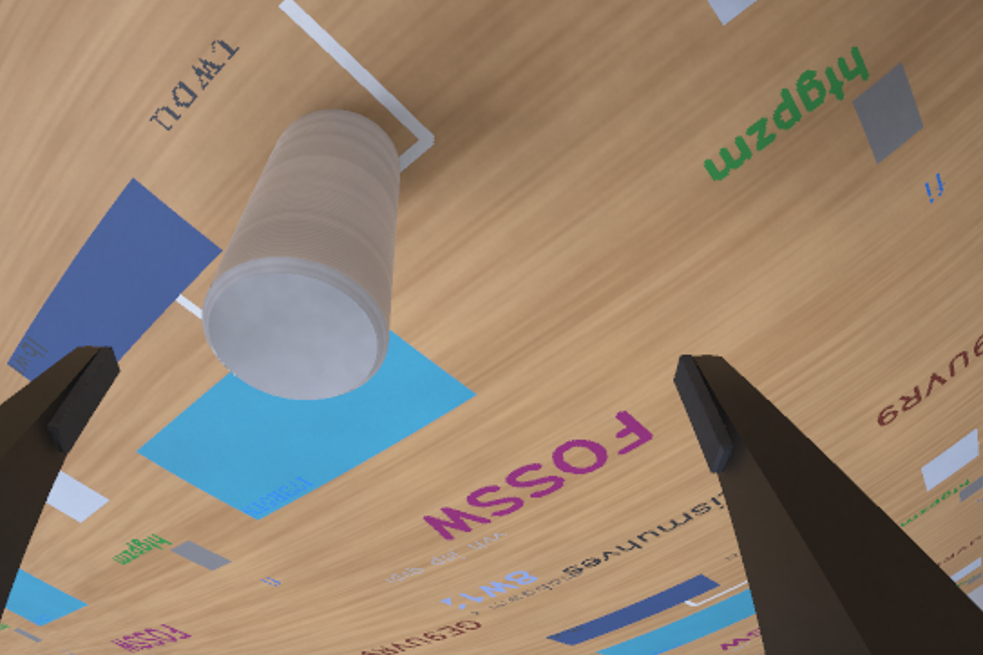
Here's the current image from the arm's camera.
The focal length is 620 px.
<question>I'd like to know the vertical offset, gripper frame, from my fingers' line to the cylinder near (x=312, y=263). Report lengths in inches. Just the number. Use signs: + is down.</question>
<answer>-0.9</answer>
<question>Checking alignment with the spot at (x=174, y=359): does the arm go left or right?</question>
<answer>left</answer>
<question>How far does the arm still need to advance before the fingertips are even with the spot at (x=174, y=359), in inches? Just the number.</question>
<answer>1.3</answer>
